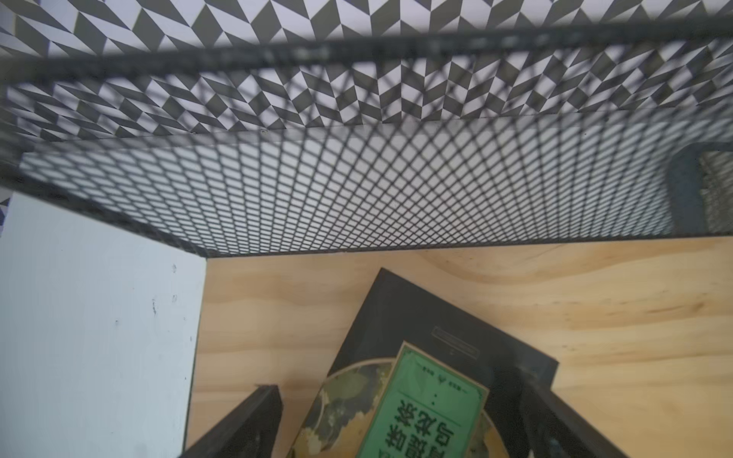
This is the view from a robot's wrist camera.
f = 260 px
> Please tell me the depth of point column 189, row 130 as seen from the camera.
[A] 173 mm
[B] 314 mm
[B] 314 mm
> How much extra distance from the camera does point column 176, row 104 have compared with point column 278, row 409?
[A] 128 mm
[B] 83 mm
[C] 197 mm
[C] 197 mm
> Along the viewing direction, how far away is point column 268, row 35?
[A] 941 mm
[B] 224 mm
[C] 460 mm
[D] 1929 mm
[B] 224 mm
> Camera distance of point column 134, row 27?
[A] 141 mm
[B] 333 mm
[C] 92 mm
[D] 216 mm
[D] 216 mm
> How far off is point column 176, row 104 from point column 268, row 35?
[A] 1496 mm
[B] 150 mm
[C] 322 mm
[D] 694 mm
[B] 150 mm
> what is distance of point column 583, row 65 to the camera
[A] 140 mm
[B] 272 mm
[B] 272 mm
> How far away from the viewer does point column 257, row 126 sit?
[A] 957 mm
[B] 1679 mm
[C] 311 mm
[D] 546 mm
[C] 311 mm
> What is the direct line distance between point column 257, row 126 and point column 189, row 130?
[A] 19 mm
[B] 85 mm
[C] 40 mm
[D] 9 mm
[B] 85 mm
